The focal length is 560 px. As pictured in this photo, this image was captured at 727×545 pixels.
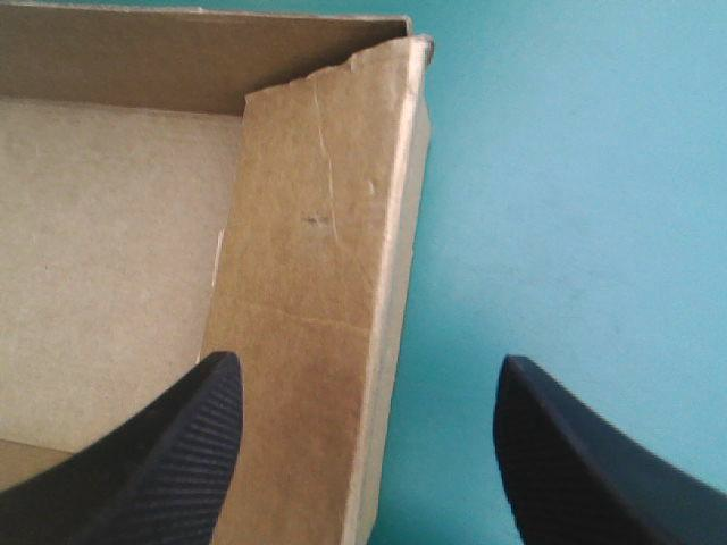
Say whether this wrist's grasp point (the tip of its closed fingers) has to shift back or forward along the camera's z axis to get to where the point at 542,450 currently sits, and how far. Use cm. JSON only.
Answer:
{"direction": "back", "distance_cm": 2.7}

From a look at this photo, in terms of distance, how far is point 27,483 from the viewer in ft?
0.230

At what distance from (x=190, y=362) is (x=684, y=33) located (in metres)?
0.277

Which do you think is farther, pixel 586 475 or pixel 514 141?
pixel 514 141

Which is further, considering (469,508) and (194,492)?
(469,508)

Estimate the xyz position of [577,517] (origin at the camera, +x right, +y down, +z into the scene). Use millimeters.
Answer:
(31, 39, 81)

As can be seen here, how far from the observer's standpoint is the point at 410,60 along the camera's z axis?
0.169 m

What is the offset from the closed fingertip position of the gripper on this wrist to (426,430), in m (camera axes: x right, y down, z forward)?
(0.028, 0.052, 0.134)

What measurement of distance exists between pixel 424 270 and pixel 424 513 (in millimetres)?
109

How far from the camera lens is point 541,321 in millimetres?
254

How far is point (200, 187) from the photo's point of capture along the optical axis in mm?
274

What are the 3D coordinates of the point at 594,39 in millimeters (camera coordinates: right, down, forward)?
(111, -99, 270)

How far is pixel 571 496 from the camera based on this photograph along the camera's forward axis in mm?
83

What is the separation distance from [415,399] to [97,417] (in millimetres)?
153

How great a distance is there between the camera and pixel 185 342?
27.0 centimetres

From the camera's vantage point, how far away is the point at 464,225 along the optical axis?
10.51 inches

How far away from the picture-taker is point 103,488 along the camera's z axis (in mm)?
70

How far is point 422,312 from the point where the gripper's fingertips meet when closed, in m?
0.144

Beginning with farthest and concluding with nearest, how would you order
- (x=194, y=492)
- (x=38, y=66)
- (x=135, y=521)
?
(x=38, y=66)
(x=194, y=492)
(x=135, y=521)

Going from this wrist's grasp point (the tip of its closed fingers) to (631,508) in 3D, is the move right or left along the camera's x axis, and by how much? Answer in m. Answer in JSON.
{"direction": "right", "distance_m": 0.031}

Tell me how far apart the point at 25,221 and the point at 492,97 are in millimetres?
243

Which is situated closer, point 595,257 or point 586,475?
point 586,475

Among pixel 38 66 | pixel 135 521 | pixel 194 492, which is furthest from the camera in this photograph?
pixel 38 66

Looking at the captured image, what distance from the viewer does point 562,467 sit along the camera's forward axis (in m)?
0.087

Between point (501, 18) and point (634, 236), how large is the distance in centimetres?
12.3

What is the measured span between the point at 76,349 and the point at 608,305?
252 millimetres

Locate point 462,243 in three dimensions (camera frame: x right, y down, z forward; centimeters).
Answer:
(4.8, -0.1, 26.6)
